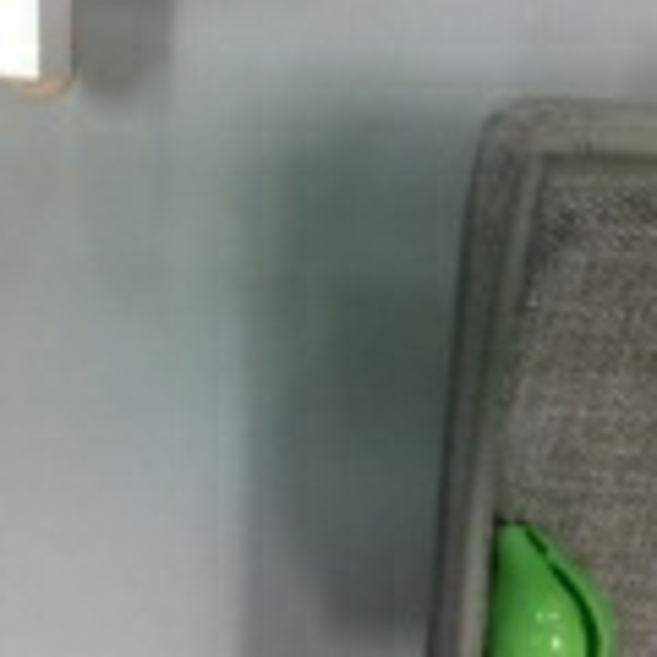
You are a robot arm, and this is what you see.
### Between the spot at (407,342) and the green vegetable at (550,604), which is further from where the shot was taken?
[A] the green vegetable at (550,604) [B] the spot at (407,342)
[B] the spot at (407,342)

